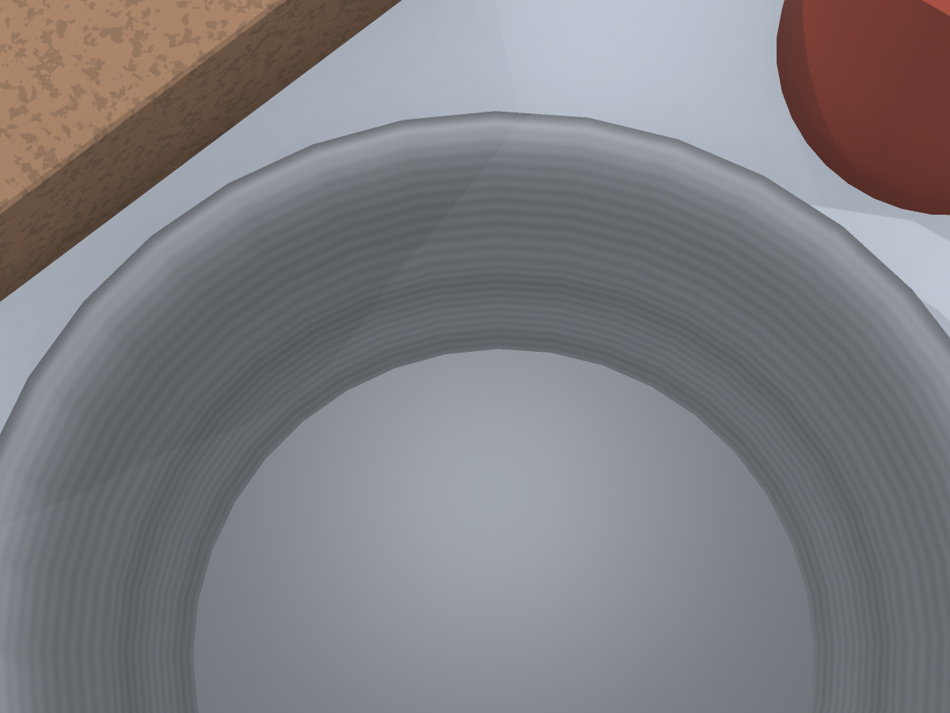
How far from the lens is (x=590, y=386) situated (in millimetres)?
619

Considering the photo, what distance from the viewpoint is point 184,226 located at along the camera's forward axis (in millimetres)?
614

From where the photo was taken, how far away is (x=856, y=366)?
2.004 ft

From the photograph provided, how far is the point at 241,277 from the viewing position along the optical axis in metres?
0.61

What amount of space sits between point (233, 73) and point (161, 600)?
0.10 meters

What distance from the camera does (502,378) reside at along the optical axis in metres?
0.62

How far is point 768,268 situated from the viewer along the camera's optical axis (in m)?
0.61

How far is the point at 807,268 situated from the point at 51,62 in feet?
0.47

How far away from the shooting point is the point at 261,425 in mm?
615

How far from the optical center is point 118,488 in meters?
0.61

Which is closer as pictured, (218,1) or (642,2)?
(218,1)

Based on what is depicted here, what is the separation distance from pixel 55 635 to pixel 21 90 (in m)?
0.10

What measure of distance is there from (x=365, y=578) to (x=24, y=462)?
6.6cm

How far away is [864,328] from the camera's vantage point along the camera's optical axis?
24.07 inches

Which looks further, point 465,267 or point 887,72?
point 465,267

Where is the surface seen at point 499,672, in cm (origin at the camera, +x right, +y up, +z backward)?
(0.4, -5.8, -60.6)

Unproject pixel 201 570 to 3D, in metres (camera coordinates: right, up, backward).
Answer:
(-0.051, -0.039, -0.610)

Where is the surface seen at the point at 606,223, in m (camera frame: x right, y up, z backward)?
(0.025, 0.025, -0.618)

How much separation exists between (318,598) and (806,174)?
0.408ft

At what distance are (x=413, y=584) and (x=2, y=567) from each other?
0.07m
